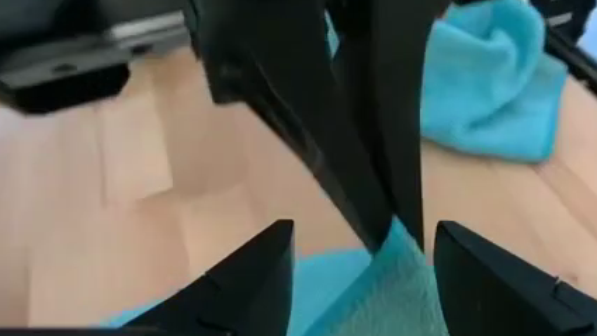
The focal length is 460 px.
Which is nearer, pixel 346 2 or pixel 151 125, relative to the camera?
pixel 346 2

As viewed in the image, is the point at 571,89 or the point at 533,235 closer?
the point at 533,235

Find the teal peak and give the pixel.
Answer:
[382,314]

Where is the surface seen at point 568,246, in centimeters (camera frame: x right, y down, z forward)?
(16.4, 4.8, 26.6)

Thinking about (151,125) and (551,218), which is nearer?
(551,218)

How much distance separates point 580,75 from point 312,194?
249 mm

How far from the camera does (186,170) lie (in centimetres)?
33.6

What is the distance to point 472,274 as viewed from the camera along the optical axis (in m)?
0.082

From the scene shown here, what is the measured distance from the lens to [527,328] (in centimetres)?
6.4

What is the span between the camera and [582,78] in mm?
360

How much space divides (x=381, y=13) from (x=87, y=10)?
0.073 m

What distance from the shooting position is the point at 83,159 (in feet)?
1.158

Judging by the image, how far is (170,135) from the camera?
361 mm

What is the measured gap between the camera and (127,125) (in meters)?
0.373

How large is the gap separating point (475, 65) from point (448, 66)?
19 mm

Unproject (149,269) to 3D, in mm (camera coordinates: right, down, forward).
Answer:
(-91, 62, 287)

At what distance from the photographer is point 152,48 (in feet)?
0.414
